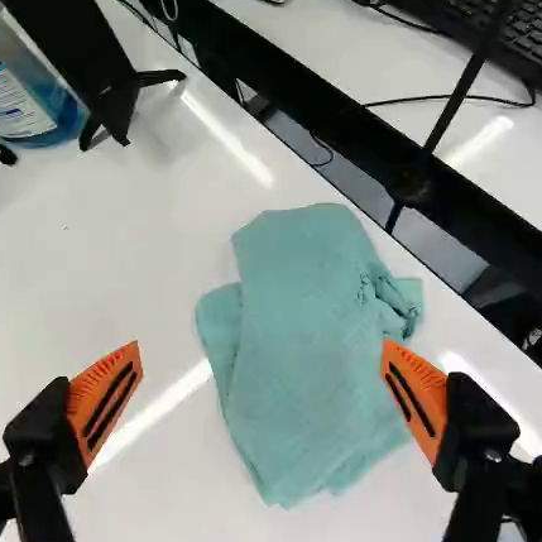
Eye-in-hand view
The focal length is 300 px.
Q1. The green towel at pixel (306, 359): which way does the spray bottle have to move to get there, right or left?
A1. right

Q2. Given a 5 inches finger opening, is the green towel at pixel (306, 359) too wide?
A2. Yes

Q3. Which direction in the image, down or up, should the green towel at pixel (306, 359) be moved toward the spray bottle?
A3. up

